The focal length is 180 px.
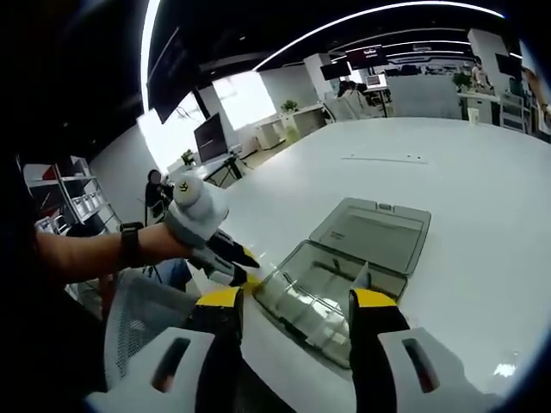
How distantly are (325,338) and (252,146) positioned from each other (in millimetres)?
5121

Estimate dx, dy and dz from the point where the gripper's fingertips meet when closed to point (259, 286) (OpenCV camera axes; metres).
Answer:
(-0.053, 0.050, 0.102)

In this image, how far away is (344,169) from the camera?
51.7 centimetres

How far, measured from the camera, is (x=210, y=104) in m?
3.831

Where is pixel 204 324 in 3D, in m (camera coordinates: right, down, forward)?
(-0.039, 0.052, 0.063)

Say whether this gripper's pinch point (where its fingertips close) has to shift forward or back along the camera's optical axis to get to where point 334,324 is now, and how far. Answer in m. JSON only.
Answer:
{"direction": "forward", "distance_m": 0.062}

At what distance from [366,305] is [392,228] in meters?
0.201

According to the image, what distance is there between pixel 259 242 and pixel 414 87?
118.3cm

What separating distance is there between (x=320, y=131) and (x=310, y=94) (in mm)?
5722

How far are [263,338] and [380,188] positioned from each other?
1.243 feet

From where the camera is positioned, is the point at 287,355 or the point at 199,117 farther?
the point at 199,117

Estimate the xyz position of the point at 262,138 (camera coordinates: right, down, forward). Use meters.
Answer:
(-0.736, -1.893, 4.480)

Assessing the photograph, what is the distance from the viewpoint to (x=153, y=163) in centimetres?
314.8

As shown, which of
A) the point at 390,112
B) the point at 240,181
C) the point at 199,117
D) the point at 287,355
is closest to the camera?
the point at 287,355

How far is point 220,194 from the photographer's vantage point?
0.714 feet

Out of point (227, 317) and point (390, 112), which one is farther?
point (390, 112)

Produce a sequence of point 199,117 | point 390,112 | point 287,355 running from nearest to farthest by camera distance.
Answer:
point 287,355, point 390,112, point 199,117

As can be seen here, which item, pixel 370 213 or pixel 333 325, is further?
pixel 370 213

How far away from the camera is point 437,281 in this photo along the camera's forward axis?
166 mm

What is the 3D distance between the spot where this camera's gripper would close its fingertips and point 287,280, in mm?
145

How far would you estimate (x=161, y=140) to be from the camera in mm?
3145

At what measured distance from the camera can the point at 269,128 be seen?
4.412 metres

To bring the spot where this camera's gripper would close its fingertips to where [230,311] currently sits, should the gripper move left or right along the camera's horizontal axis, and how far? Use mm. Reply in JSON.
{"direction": "left", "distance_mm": 41}

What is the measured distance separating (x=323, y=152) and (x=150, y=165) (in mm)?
4132

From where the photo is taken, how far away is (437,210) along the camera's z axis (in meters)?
0.255

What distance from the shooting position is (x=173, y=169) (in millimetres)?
2247

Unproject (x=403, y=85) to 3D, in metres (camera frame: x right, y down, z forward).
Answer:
(0.680, -0.749, 0.739)
